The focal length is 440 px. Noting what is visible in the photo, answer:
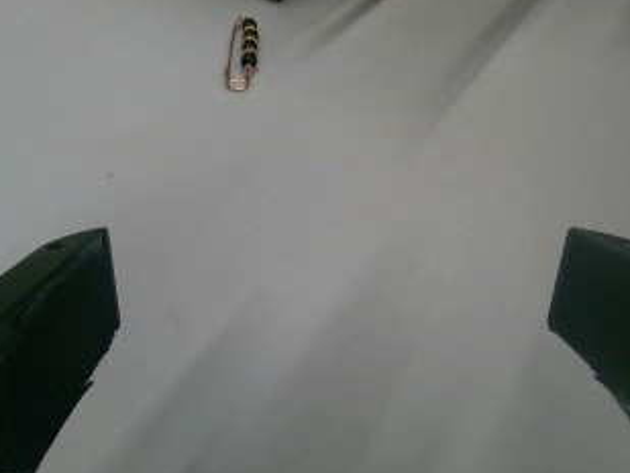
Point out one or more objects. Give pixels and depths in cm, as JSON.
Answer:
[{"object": "pin", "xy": [243, 54], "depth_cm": 20.4}]

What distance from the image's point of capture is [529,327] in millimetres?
146

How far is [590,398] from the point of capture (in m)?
0.135

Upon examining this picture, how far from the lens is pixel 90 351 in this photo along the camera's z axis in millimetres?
76

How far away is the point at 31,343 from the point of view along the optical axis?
0.061 metres

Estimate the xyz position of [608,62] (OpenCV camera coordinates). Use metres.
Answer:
(0.148, -0.088, 0.232)

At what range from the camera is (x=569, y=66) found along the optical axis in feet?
0.748

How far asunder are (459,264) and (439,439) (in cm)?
5.8

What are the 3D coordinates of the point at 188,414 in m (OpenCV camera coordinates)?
(-0.035, 0.049, 0.120)

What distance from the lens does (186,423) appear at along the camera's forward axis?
119mm

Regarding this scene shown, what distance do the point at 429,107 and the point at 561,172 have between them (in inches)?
2.37

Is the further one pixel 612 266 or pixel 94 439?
pixel 94 439

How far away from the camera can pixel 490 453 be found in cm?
12.4

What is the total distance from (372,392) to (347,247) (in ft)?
0.161

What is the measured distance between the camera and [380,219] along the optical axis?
163 mm

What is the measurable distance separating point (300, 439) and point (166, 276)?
0.065m

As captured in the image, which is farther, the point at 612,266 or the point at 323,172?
the point at 323,172

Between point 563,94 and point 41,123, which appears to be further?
point 563,94
